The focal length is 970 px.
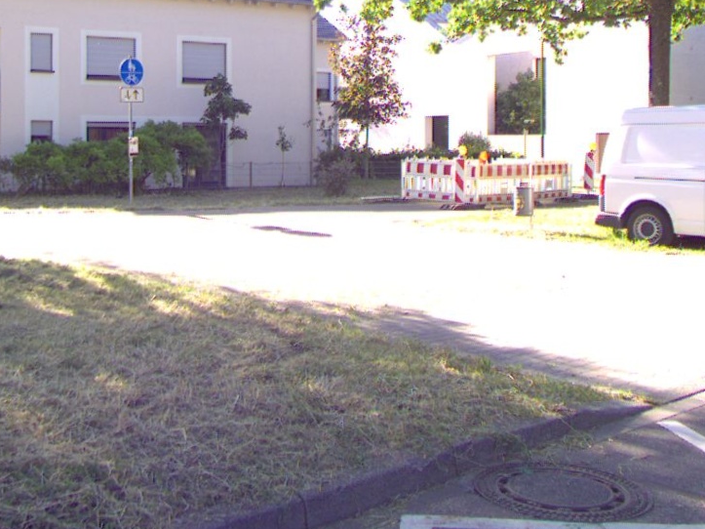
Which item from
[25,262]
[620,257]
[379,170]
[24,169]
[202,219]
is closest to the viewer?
[25,262]

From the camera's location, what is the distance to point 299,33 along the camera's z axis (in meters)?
36.8

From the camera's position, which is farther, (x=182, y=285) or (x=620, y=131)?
(x=620, y=131)

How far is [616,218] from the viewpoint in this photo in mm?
15563

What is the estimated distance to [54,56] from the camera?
31.1 m

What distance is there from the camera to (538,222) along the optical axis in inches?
667

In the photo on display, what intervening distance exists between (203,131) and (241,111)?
206 inches

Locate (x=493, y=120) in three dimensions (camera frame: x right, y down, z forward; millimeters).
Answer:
(7734, -7748, 54959)

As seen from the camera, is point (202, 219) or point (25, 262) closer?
point (25, 262)

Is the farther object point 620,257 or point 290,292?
point 620,257

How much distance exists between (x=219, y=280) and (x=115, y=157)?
65.9 ft

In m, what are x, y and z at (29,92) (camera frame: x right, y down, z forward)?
(-10.71, -5.41, 30.69)

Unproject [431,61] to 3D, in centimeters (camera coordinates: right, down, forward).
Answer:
(466, -1171, 5822)

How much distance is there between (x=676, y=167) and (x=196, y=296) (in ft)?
29.4

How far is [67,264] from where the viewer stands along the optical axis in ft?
33.7

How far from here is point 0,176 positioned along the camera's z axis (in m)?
28.0

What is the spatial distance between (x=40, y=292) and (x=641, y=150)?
10039mm

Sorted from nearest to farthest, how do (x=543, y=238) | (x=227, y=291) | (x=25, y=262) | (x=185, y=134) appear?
1. (x=227, y=291)
2. (x=25, y=262)
3. (x=543, y=238)
4. (x=185, y=134)

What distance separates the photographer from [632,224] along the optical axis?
634 inches

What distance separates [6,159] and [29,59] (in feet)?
13.7

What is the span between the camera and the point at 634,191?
15.4m

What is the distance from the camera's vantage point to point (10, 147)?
100 feet

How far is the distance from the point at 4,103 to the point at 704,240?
73.7 feet
